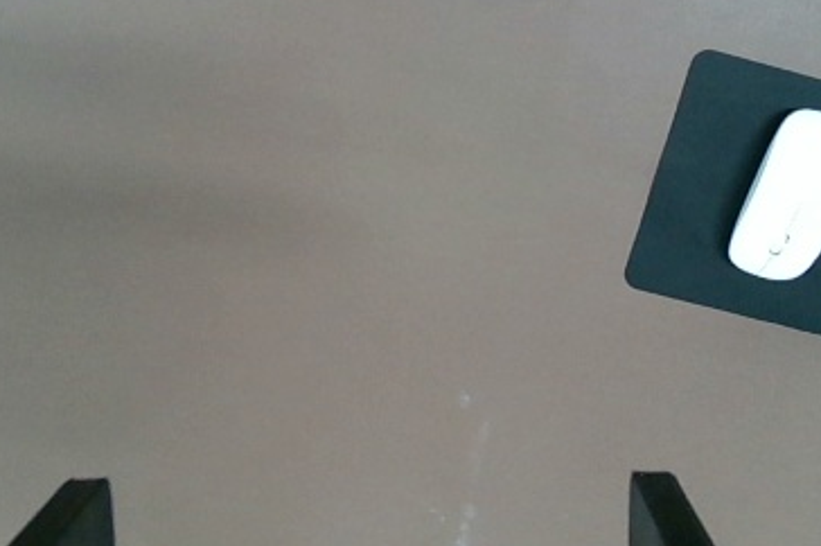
Am I, at my fingertips, closer than 59 centimetres to the mouse near (x=797, y=192)? True or false?
true
